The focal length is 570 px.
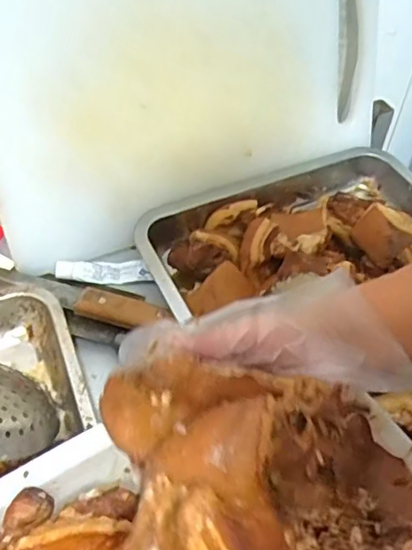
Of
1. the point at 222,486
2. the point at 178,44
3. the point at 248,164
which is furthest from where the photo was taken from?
the point at 248,164

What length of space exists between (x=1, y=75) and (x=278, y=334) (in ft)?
1.189

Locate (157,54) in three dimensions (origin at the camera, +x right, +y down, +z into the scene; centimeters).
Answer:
(-5.1, -23.2, 58.1)

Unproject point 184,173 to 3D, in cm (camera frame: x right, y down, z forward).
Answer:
(-2.5, -11.4, 63.3)

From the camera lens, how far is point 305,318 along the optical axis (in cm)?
34.2

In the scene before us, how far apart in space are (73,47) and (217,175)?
0.701ft

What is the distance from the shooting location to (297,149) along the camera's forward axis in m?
0.684

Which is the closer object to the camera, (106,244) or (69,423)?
(69,423)

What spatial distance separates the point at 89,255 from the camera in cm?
63.1

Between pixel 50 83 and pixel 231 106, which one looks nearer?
pixel 50 83

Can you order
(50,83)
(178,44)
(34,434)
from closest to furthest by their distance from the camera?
1. (34,434)
2. (50,83)
3. (178,44)

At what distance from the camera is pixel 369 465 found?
0.366 metres

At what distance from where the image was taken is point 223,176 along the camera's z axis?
2.145ft

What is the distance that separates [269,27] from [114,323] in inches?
14.31

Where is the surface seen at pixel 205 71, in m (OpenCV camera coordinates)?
(0.000, -0.225, 0.612)

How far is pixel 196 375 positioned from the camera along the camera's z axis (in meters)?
0.312

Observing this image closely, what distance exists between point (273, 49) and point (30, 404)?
45.1 centimetres

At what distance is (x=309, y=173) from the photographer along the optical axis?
69.6 centimetres

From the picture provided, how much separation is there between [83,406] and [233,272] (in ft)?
0.671

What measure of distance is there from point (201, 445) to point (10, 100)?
0.385 metres

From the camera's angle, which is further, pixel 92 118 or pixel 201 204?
pixel 201 204

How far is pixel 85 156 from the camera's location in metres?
0.583

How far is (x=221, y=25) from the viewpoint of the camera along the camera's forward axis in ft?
1.962
